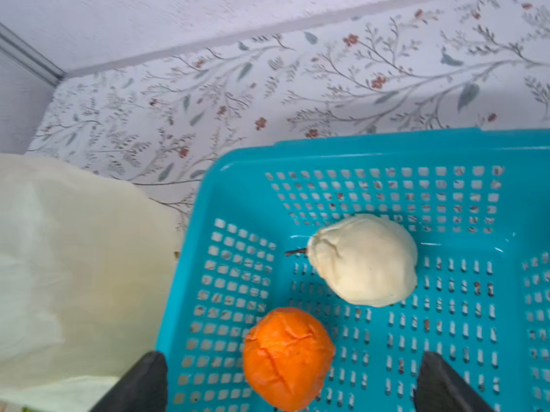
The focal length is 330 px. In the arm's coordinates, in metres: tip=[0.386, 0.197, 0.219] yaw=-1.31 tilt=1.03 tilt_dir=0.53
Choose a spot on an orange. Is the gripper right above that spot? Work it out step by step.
Orange: at (287, 345)
Where the gripper would land: (393, 373)
Offset right in the image ≈ -0.066 m
Offset up in the image ≈ 0.018 m
Image right, in the arm's axes = (cos(yaw), sin(yaw)) = (cos(-1.31), sin(-1.31)) = (0.258, -0.966)
Image up, in the arm's axes = (-sin(yaw), cos(yaw)) = (0.966, 0.258)
Move = offset right × image right + offset up × image up = -0.066 × (0.258, -0.966) + 0.018 × (0.966, 0.258) = (0.000, 0.068) m
Target = tip + move = (0.386, 0.197) + (0.000, 0.068) = (0.386, 0.265) m
Length of the move = √(0.000² + 0.068²) = 0.068 m
Lined up (within 0.02 m)? 0.068 ≥ 0.02, so no
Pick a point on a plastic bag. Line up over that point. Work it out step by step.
Plastic bag: at (18, 310)
Where the gripper would land: (393, 373)
Offset right in the image ≈ -0.177 m
Offset up in the image ≈ 0.031 m
Image right, in the arm's axes = (cos(yaw), sin(yaw)) = (cos(-1.31), sin(-1.31)) = (0.258, -0.966)
Image up, in the arm's axes = (-sin(yaw), cos(yaw)) = (0.966, 0.258)
Move = offset right × image right + offset up × image up = -0.177 × (0.258, -0.966) + 0.031 × (0.966, 0.258) = (-0.016, 0.179) m
Target = tip + move = (0.386, 0.197) + (-0.016, 0.179) = (0.370, 0.376) m
Length of the move = √((-0.016)² + 0.179²) = 0.180 m
Lined up before the move (within 0.02 m)? 0.180 ≥ 0.02, so no
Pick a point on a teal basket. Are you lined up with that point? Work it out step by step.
Teal basket: at (535, 300)
Where the gripper would land: (393, 373)
Offset right in the image ≈ 0.100 m
Offset up in the image ≈ 0.038 m
Image right, in the arm's axes = (cos(yaw), sin(yaw)) = (cos(-1.31), sin(-1.31)) = (0.258, -0.966)
Image up, in the arm's axes = (-sin(yaw), cos(yaw)) = (0.966, 0.258)
Move = offset right × image right + offset up × image up = 0.100 × (0.258, -0.966) + 0.038 × (0.966, 0.258) = (0.063, -0.087) m
Target = tip + move = (0.386, 0.197) + (0.063, -0.087) = (0.449, 0.110) m
Length of the move = √(0.063² + (-0.087)²) = 0.107 m
Lined up (within 0.02 m)? 0.107 ≥ 0.02, so no
